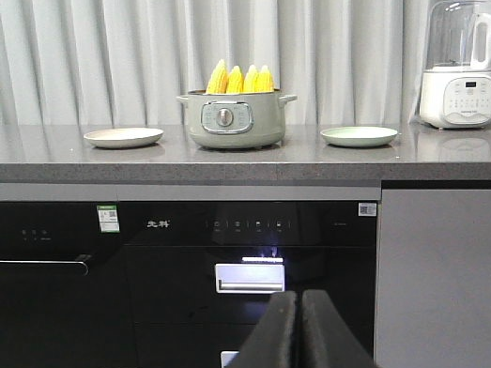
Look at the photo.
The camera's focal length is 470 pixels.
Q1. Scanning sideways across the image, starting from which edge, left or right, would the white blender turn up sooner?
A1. Right

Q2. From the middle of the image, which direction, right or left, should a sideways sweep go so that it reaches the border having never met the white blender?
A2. Left

